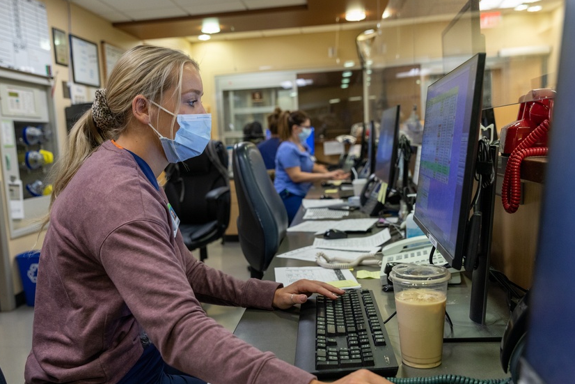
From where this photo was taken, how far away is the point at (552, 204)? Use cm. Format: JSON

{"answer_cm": 62.0}

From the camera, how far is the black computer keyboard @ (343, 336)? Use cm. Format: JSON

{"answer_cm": 109.2}

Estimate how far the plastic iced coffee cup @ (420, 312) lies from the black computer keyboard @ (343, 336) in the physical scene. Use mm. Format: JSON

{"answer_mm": 144}

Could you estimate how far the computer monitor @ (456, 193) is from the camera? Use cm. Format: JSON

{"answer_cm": 108.3}

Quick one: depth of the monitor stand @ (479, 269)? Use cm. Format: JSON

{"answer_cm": 112.8}

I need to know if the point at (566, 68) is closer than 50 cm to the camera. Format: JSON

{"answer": false}

